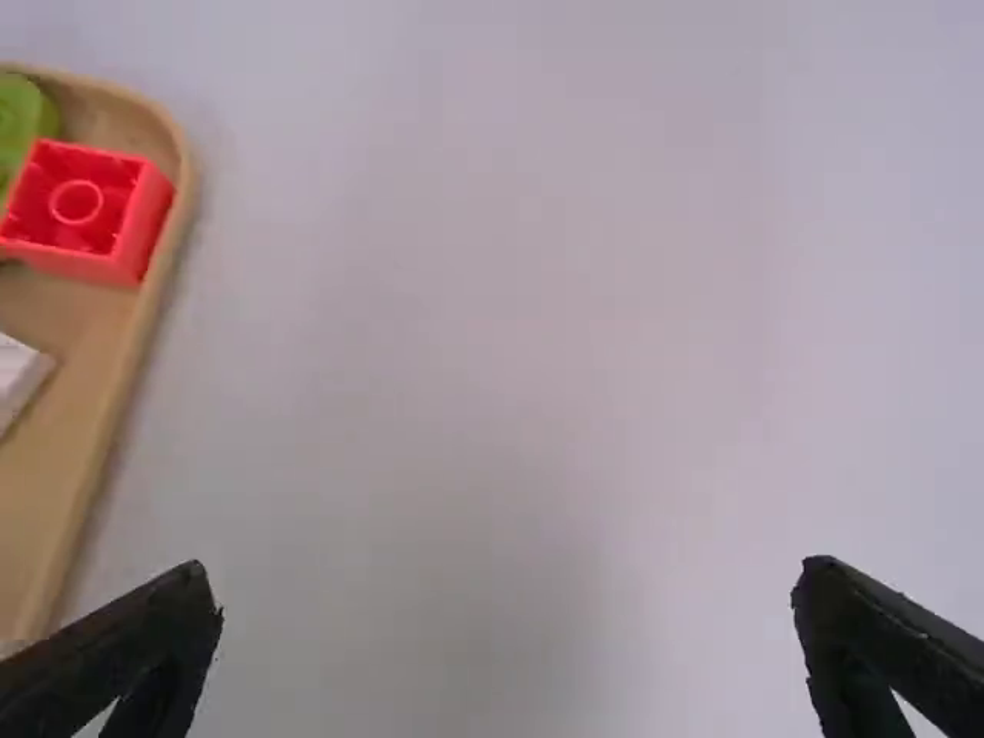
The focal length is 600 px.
For a straight-on approach to the red brick at 79,206, what lateral and vertical repositioning does the gripper need first? A rough figure will do.
Answer:
Shift 5 in to the left and 2 in up.
If the hand keeps moving straight where it points, how far until the fingertips are level with the red brick at 79,206? A rough figure will do.
Answer:
Roughly 4 in ahead of the tips.
